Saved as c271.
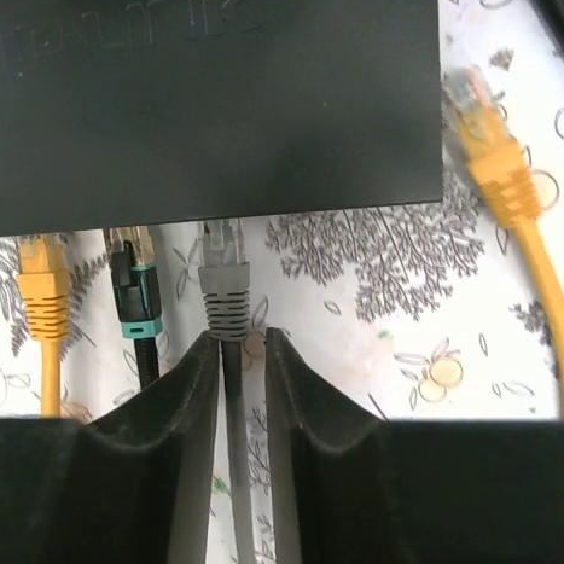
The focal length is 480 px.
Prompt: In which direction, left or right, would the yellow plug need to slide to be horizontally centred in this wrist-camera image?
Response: Left

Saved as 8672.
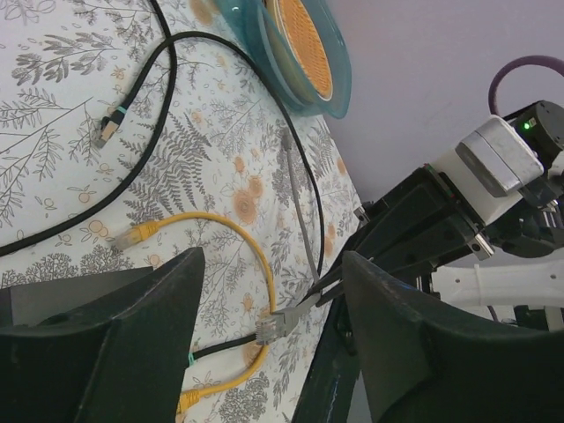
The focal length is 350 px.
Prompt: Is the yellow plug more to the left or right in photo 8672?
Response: Left

